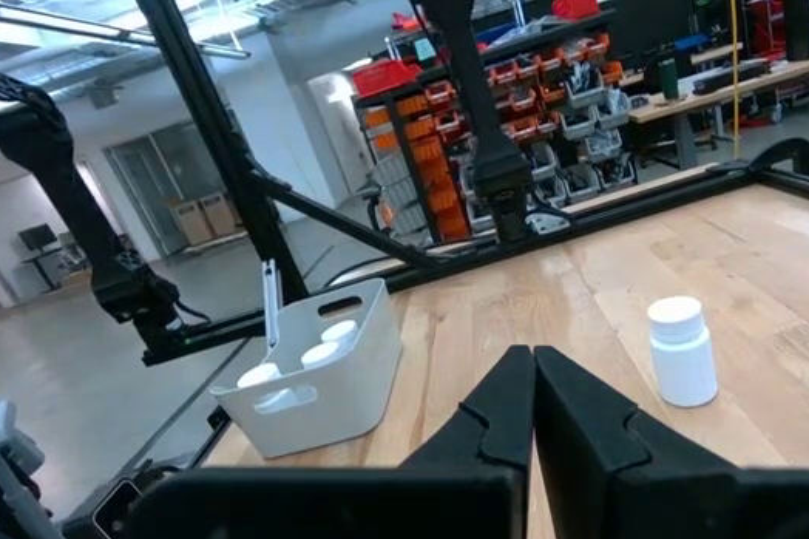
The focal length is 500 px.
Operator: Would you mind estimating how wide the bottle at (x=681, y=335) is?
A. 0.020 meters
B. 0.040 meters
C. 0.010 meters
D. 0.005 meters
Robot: B. 0.040 meters
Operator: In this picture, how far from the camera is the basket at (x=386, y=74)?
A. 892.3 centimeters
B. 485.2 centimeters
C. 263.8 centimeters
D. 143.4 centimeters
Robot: C. 263.8 centimeters
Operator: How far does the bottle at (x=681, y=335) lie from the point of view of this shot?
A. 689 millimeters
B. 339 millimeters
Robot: B. 339 millimeters
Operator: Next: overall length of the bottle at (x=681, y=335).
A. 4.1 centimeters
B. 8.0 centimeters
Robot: B. 8.0 centimeters
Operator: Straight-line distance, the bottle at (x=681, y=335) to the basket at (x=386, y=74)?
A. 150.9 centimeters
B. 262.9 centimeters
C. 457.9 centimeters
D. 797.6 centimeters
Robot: B. 262.9 centimeters
